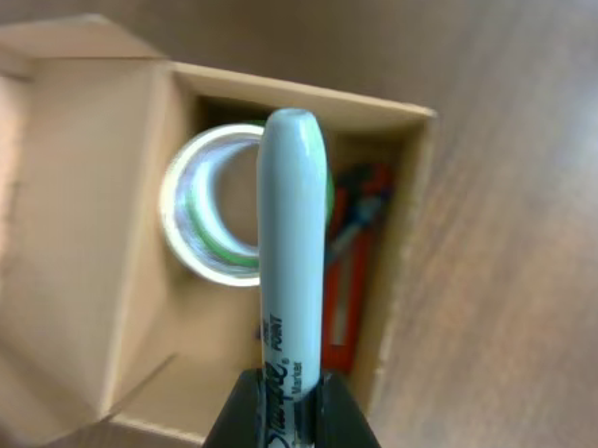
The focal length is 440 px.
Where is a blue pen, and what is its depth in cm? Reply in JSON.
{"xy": [292, 158], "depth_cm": 7.0}
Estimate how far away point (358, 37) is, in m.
0.31
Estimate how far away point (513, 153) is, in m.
0.30
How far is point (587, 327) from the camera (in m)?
0.31
